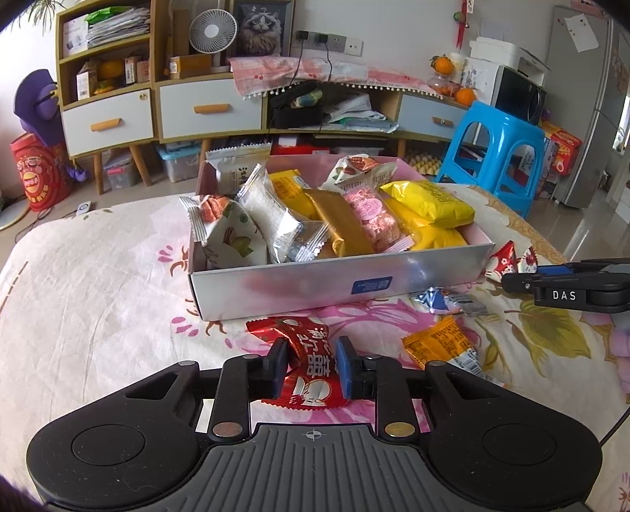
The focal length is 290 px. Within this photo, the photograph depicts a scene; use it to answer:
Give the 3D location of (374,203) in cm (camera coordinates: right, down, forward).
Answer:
(5.4, -6.3, 26.0)

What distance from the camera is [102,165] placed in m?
0.869

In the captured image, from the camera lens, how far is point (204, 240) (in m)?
0.174

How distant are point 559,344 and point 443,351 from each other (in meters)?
0.150

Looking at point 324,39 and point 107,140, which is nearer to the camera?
point 107,140

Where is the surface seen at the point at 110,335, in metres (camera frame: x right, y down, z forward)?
(-0.153, 0.047, 0.177)

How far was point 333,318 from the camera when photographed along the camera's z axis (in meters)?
0.211

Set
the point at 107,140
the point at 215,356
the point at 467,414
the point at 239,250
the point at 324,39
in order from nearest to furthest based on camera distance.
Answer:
the point at 467,414 → the point at 215,356 → the point at 239,250 → the point at 107,140 → the point at 324,39

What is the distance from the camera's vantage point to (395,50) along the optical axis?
1.064m

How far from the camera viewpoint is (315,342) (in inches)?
5.57

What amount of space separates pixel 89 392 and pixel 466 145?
1.612 m

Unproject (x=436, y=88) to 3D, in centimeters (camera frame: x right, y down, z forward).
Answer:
(59.2, -90.0, 113.8)

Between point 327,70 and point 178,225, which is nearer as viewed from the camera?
point 178,225

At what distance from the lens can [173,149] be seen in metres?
0.948

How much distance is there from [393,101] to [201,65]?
2.470ft

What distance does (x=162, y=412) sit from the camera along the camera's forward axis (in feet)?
0.200

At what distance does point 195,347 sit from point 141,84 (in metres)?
0.999

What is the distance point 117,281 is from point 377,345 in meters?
0.223

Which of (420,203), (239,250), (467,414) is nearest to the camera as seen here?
(467,414)

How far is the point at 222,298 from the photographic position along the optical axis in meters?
0.185

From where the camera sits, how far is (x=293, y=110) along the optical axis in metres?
0.930

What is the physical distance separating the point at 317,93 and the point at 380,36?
21.96 inches

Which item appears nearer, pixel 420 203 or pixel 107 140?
pixel 420 203
